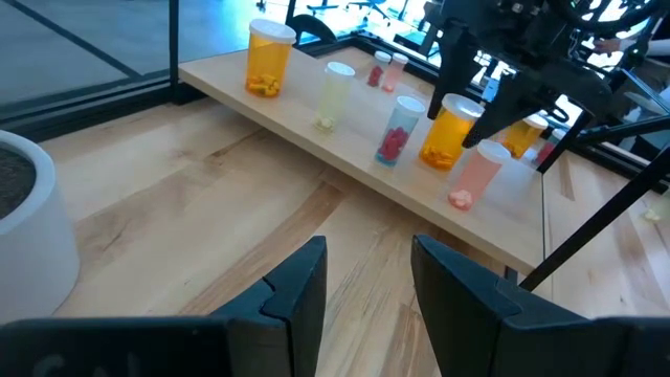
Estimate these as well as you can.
Input: What are the coordinates, in inches, of the pink bottle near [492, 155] in a camera-centered frame with axes x right, y down, z forward?
Output: (4.9, -1.1, 10.6)
